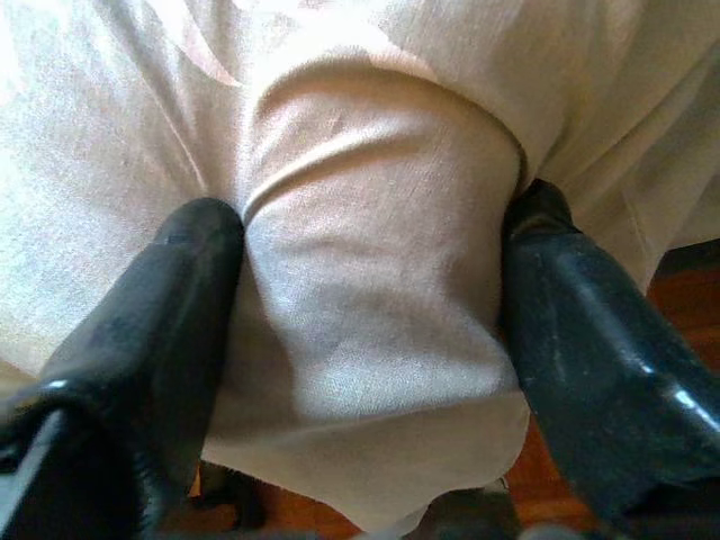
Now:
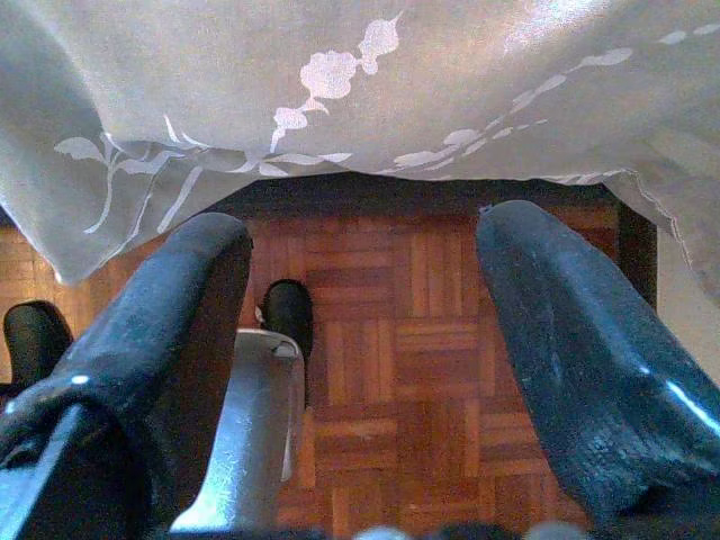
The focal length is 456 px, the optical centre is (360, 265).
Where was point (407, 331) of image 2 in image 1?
hidden
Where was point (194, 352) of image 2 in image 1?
on the gripper
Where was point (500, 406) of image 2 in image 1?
out of view
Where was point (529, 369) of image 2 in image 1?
on the gripper
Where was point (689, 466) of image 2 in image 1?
on the gripper
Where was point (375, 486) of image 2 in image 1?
out of view
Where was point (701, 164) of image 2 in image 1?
out of view
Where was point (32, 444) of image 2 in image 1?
on the gripper
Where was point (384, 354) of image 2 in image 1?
hidden
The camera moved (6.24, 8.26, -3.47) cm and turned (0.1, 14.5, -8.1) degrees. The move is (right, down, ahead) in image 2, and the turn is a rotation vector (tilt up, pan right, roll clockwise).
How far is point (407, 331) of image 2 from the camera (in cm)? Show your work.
Same point in image 1: hidden, so can't triangulate
Depth: about 68.3 cm
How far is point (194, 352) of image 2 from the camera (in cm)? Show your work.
Same point in image 1: it moves with the camera, so can't triangulate
Depth: about 6.4 cm
